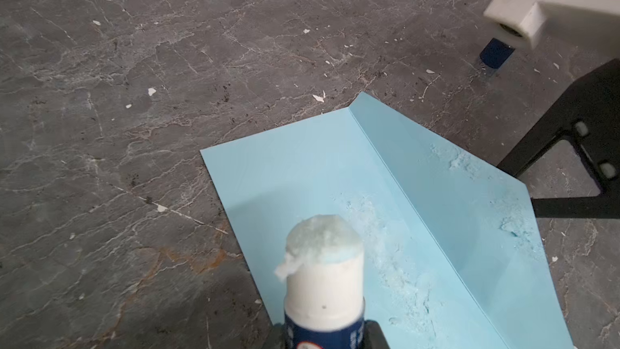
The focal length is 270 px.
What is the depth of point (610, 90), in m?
0.122
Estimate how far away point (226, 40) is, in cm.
21.1
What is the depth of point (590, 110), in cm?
12.8
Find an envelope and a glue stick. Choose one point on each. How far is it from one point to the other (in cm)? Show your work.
Envelope: pixel (459, 289), depth ≈ 16.2 cm
Glue stick: pixel (322, 304), depth ≈ 6.8 cm
Offset across the image ≈ 8.6 cm
Depth offset = 16.2 − 6.8 = 9.4 cm
Straight-line distance = √(offset across the image² + depth offset²) = √(8.6² + 9.4²) = 12.7 cm
